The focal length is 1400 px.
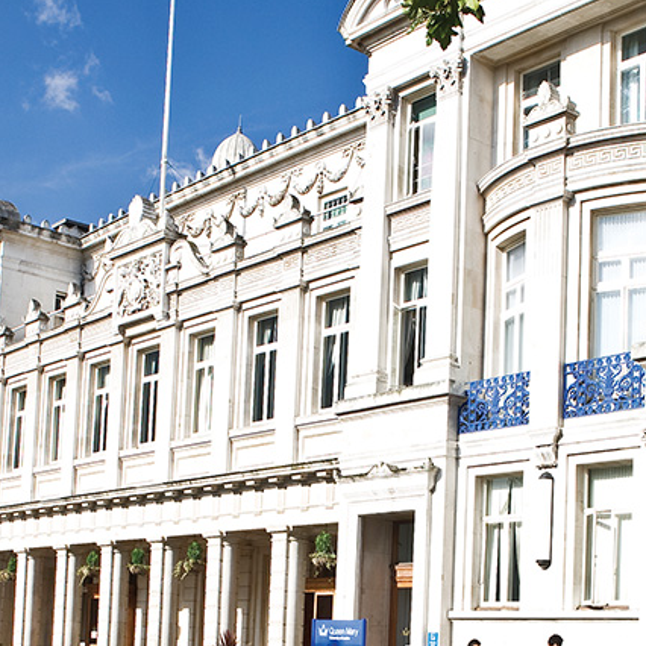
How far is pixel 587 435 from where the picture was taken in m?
23.2

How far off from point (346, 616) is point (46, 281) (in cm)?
2364

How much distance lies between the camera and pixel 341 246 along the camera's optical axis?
1253 inches

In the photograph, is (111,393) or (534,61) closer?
(534,61)

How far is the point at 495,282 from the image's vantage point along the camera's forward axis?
26.5m

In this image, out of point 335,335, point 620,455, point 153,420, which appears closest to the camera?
point 620,455

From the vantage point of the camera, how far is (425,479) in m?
25.9

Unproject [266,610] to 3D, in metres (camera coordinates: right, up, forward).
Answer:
(-1.40, -7.09, 34.48)

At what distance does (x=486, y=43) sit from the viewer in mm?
26794

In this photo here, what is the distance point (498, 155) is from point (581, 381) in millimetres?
5506

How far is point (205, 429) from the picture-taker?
118 feet

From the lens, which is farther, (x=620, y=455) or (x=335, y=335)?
(x=335, y=335)

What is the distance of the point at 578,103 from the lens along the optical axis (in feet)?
83.4

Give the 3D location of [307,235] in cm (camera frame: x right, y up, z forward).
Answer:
(-38, 206, 3304)

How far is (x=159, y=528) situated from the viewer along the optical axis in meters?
36.1

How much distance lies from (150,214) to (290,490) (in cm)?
1336

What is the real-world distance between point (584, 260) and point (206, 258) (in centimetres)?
1505

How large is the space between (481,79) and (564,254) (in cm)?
489

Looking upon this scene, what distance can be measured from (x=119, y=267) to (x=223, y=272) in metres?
6.33

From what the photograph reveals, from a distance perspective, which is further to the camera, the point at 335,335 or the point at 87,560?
the point at 87,560

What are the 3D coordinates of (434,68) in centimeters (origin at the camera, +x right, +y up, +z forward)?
(222, 505, 2769)

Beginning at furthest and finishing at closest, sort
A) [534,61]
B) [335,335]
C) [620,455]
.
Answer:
[335,335] > [534,61] > [620,455]

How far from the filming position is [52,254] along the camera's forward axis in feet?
157
